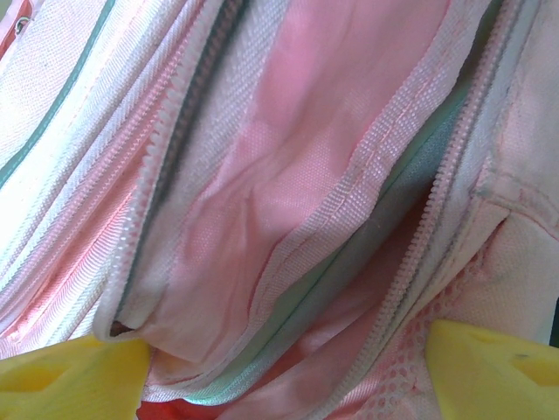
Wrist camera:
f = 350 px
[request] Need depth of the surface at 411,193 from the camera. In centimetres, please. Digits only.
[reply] 9.8
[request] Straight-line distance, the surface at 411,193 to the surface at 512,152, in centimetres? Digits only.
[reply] 2.7
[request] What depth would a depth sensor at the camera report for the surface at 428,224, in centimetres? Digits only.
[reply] 9.2
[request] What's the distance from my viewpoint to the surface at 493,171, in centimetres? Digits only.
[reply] 9.1
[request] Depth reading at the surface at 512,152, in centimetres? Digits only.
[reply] 9.1
